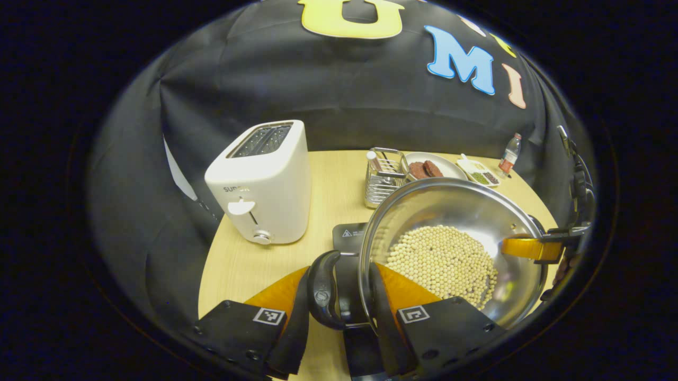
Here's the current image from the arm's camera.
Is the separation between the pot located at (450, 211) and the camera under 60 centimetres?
yes
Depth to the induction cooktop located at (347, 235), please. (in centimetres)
~25.7 centimetres
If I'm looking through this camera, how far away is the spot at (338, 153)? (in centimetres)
~56.3 centimetres
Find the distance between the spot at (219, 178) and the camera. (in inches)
~6.8 inches
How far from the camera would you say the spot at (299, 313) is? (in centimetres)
~7.2 centimetres
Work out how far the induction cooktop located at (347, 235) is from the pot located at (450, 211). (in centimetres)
~17.1 centimetres
